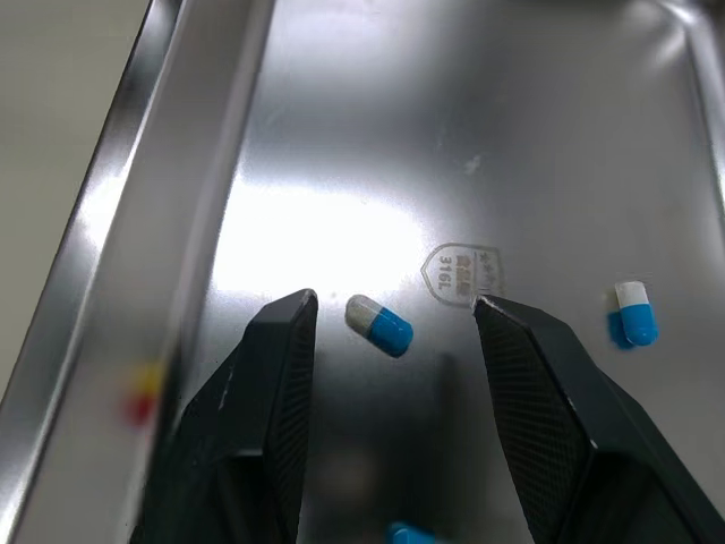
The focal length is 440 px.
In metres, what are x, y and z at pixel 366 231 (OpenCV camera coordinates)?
(0.001, -0.012, 0.124)

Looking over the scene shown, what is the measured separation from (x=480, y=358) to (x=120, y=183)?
0.097m

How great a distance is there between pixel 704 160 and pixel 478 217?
87 mm

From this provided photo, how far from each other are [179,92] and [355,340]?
80 millimetres

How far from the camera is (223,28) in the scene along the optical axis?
0.433 ft

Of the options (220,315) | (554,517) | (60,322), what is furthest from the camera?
(220,315)

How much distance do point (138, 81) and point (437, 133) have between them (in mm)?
85

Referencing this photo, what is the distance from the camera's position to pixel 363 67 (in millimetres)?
144

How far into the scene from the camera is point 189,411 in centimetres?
6.4

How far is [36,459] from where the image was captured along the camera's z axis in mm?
78

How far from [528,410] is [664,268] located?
0.286 ft

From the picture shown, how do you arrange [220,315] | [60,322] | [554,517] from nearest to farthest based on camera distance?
[554,517]
[60,322]
[220,315]

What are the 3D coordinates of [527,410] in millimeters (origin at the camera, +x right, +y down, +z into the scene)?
(28, 23, 75)

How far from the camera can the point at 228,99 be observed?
0.132 metres

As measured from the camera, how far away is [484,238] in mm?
127

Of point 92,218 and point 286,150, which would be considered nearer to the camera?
point 92,218

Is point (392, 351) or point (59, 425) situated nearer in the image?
point (59, 425)

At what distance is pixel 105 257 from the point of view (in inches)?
3.72

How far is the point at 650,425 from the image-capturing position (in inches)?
2.40

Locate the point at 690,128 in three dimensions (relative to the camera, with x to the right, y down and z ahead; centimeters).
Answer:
(11.5, -5.1, 15.3)

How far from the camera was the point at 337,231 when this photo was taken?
12.3cm

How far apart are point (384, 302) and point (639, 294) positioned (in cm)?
7.1
